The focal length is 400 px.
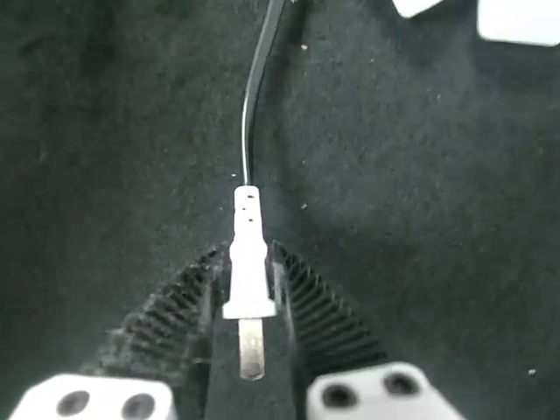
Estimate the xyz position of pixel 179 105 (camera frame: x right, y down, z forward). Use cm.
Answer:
(-3.4, -3.5, 14.1)

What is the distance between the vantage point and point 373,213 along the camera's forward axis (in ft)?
0.487

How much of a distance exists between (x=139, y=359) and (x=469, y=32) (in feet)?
0.474

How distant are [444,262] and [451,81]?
6.7 centimetres

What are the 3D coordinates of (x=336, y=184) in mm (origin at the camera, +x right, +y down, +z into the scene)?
(23, -8, 146)

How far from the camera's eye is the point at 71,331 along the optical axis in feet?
0.504

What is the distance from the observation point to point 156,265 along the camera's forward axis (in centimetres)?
15.0

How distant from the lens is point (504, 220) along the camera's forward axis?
0.491 feet

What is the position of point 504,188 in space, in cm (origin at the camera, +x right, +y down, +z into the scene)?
(8.5, -0.6, 14.8)

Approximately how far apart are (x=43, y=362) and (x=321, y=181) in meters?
0.129

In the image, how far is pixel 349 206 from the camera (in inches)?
5.82

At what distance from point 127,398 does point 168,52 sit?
0.362ft

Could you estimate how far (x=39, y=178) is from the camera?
5.67 inches

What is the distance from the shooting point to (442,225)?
0.492 ft

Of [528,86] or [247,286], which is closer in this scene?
[247,286]

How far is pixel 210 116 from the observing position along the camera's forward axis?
14.2 centimetres

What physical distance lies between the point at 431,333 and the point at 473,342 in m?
0.017

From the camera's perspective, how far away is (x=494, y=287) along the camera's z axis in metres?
0.154

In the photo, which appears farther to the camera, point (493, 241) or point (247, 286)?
point (493, 241)

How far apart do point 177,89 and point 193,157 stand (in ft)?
0.080

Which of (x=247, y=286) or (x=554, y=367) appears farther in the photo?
(x=554, y=367)
